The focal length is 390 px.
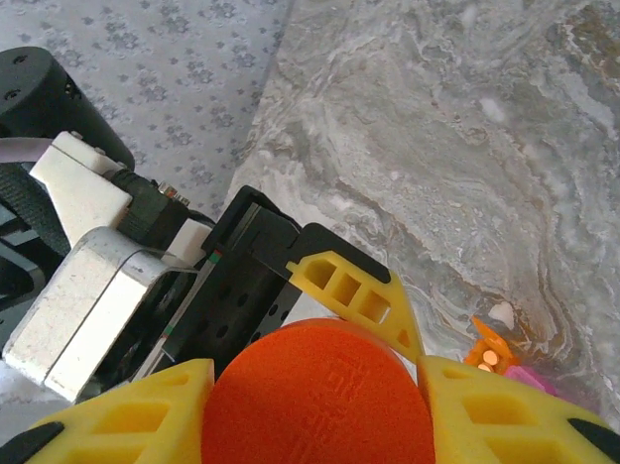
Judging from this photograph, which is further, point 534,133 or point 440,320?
point 440,320

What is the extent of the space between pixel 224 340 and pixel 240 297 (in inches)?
0.82

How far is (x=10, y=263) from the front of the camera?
0.622 ft

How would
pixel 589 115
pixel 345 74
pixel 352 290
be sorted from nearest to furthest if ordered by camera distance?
pixel 352 290
pixel 589 115
pixel 345 74

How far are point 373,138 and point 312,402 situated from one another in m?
0.407

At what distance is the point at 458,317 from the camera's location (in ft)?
1.100

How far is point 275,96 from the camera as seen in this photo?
645 millimetres

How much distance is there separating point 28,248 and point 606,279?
1.135 ft

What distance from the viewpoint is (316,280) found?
0.153 meters

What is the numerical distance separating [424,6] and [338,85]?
13.9cm

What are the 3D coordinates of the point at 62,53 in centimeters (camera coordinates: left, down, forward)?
(36.4, -26.3, 56.1)

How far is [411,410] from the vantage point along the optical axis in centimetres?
7.7

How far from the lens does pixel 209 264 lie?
0.160m

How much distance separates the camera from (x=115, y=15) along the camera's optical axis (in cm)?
57.9

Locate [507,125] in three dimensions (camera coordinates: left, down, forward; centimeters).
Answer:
(-17.0, -9.2, 33.2)

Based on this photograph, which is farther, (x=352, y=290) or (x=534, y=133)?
(x=534, y=133)

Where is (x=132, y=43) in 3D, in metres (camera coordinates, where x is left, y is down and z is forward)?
(0.280, -0.298, 0.604)

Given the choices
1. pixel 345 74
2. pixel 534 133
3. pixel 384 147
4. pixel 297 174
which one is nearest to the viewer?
pixel 534 133

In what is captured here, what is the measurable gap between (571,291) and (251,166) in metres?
0.508

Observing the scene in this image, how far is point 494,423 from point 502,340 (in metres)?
0.219

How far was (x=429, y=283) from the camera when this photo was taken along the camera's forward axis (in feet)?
1.193

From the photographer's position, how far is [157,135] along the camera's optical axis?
0.675m

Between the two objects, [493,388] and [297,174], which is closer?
[493,388]
